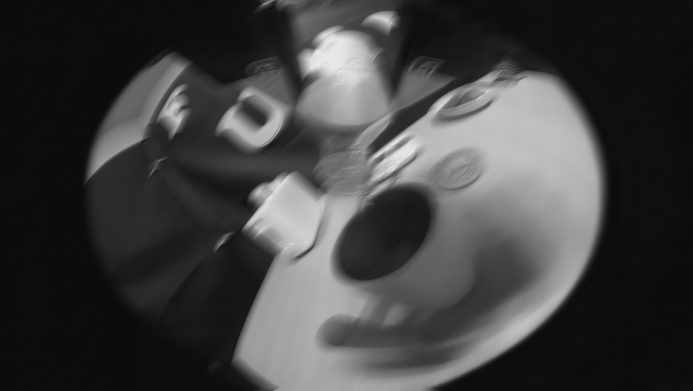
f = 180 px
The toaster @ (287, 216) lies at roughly 0.398 meters from the camera.
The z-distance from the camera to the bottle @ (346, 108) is 0.090 meters.
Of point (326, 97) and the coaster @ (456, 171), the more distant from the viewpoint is the coaster @ (456, 171).
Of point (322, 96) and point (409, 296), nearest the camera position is point (409, 296).
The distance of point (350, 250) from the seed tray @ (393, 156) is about 0.299 meters.
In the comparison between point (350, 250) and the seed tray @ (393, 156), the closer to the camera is point (350, 250).
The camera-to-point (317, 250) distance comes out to 0.392 meters.
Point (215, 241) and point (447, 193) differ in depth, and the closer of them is point (447, 193).
